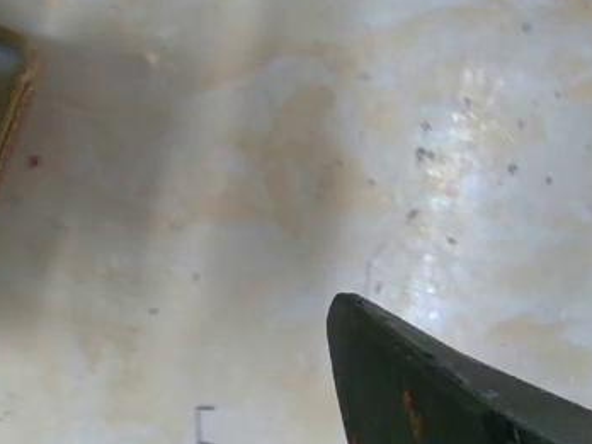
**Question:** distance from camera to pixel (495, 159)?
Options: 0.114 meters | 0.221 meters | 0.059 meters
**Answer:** 0.221 meters

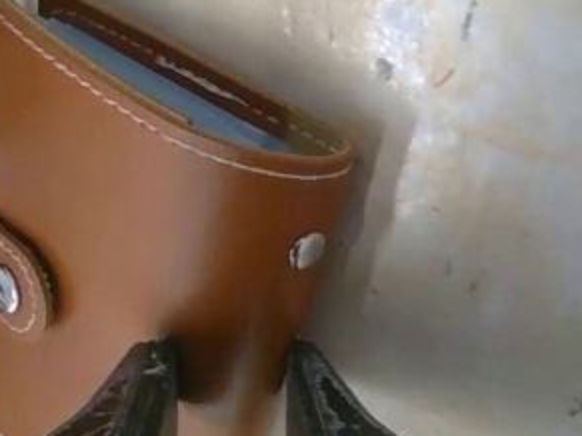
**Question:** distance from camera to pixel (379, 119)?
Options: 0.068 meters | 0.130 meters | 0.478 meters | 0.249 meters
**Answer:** 0.130 meters

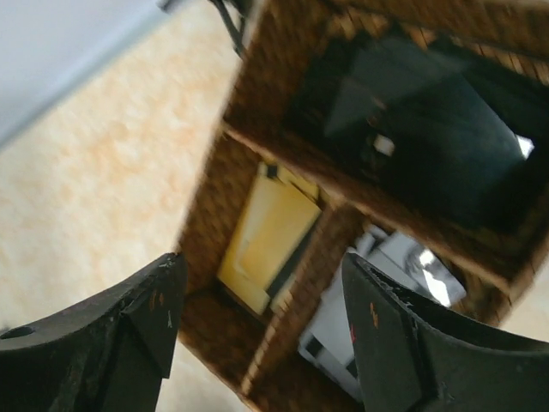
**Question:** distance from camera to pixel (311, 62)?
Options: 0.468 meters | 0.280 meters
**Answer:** 0.280 meters

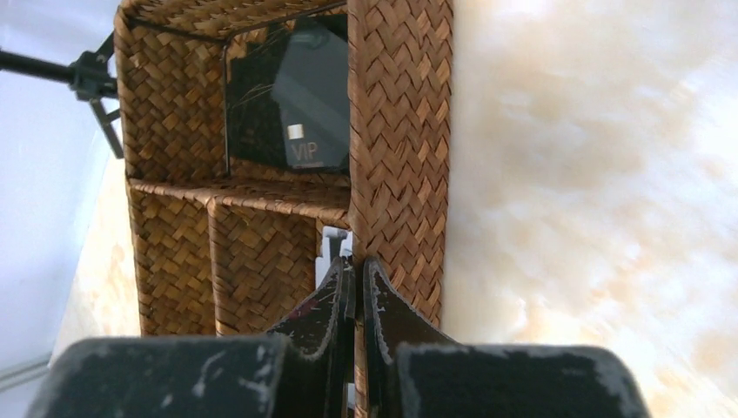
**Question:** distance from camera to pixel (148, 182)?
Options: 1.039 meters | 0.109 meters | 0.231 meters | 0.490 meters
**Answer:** 0.231 meters

